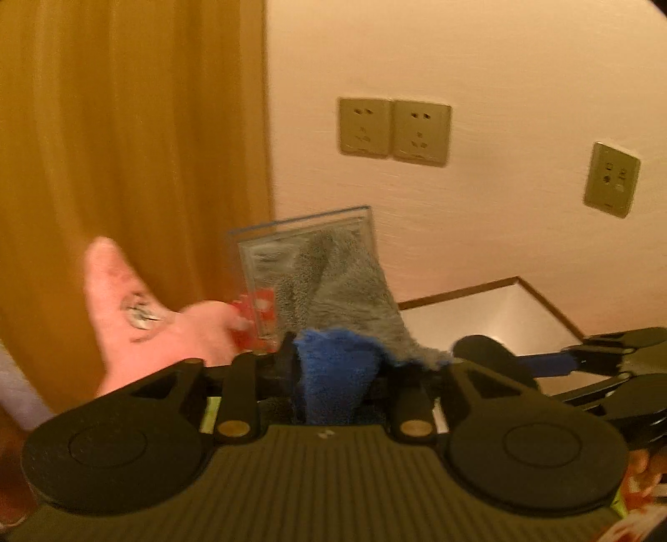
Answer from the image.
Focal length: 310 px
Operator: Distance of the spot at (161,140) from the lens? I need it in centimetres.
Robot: Roughly 33.2 centimetres
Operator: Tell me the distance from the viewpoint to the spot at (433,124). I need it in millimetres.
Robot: Roughly 377 millimetres
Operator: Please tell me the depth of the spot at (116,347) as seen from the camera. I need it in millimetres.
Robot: Roughly 256 millimetres
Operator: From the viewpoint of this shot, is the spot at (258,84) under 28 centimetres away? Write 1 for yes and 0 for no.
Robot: 0
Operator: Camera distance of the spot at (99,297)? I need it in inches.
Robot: Roughly 10.4 inches
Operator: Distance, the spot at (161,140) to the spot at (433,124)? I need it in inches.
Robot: Roughly 14.1 inches
